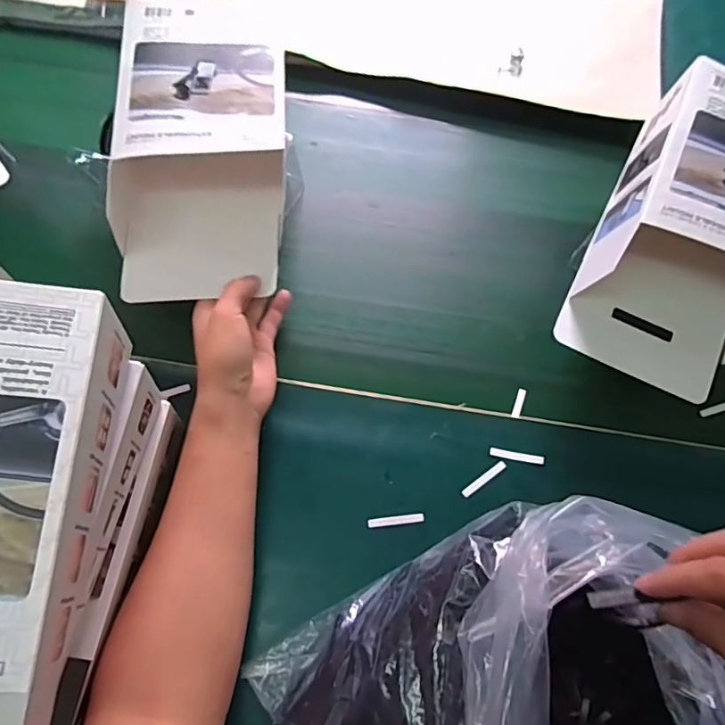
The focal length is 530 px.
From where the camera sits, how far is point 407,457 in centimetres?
45.4

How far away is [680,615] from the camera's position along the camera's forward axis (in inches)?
9.90

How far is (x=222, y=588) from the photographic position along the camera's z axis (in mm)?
353

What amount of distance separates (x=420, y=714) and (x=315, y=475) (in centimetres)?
19.6

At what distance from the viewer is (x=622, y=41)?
0.663 meters

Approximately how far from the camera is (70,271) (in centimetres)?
60.1

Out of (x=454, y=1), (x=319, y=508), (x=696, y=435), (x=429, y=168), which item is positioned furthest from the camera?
(x=454, y=1)

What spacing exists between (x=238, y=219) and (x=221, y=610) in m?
0.298

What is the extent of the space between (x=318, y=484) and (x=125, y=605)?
0.168 meters

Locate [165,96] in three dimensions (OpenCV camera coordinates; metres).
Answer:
(-0.157, -0.209, 0.441)

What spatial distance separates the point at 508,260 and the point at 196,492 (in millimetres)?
378

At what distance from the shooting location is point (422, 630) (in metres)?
0.325

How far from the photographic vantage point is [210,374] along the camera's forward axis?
38.9 centimetres

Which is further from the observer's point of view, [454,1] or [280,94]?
[454,1]

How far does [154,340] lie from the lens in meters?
0.686

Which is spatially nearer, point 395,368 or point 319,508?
point 319,508

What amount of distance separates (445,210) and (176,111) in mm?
280

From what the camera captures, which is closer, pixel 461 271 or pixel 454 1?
pixel 461 271

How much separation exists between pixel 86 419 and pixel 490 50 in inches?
24.60

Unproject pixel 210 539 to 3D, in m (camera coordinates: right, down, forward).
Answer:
(-0.106, 0.124, 0.360)

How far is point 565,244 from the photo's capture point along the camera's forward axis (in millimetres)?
546

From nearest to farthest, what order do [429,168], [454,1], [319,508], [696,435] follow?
[319,508] < [696,435] < [429,168] < [454,1]

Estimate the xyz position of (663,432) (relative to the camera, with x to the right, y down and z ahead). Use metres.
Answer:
(0.289, 0.068, 0.507)
